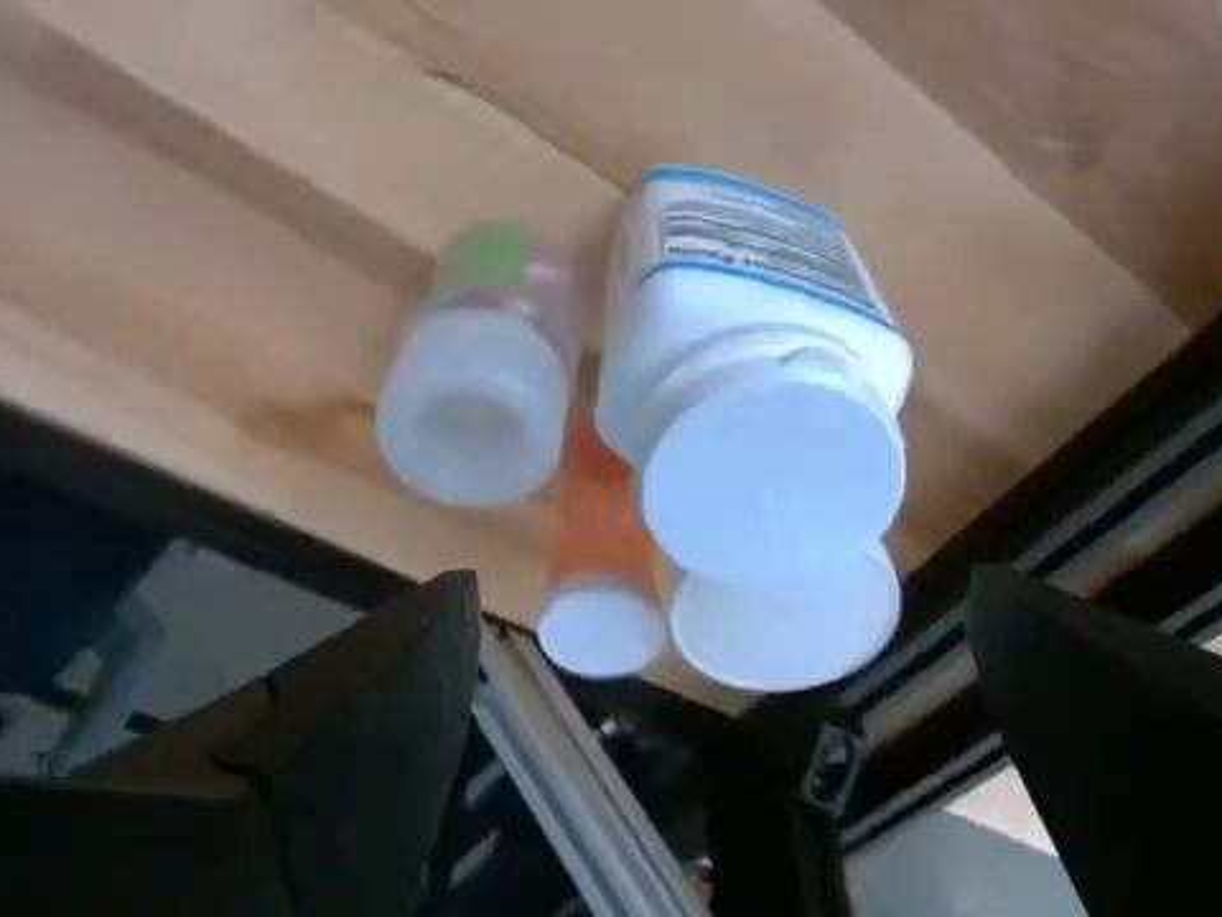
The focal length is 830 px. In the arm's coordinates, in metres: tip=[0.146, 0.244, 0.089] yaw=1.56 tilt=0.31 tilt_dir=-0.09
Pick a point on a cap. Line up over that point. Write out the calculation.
Cap: at (775, 459)
Where the gripper would land: (732, 491)
Error right in the picture ≈ 0.006 m
Error up in the picture ≈ 0.005 m
Picture right, in the arm's axes = (cos(yaw), sin(yaw)) = (cos(1.56), sin(1.56)) = (0.011, 1.000)
Picture up, in the arm's axes = (-sin(yaw), cos(yaw)) = (-1.000, 0.011)
Move = error right * picture right + error up * picture up = 0.006 * (0.011, 1.000) + 0.005 * (-1.000, 0.011) = (-0.005, 0.006) m
New position = tip + move = (0.146, 0.244) + (-0.005, 0.006) = (0.141, 0.250) m
Length of the move = sqrt((-0.005)^2 + 0.006^2) = 0.008 m
Lined up to begin with (within 0.02 m)? 0.008 < 0.02, so yes
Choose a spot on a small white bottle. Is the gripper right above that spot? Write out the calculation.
Small white bottle: at (479, 378)
Where the gripper would land: (732, 491)
Error right in the picture ≈ -0.043 m
Error up in the picture ≈ 0.003 m
Picture right, in the arm's axes = (cos(yaw), sin(yaw)) = (cos(1.56), sin(1.56)) = (0.011, 1.000)
Picture up, in the arm's axes = (-sin(yaw), cos(yaw)) = (-1.000, 0.011)
Move = error right * picture right + error up * picture up = -0.043 * (0.011, 1.000) + 0.003 * (-1.000, 0.011) = (-0.003, -0.043) m
New position = tip + move = (0.146, 0.244) + (-0.003, -0.043) = (0.143, 0.201) m
Length of the move = sqrt((-0.003)^2 + (-0.043)^2) = 0.043 m
Lined up (within 0.02 m)? 0.043 >= 0.02, so no
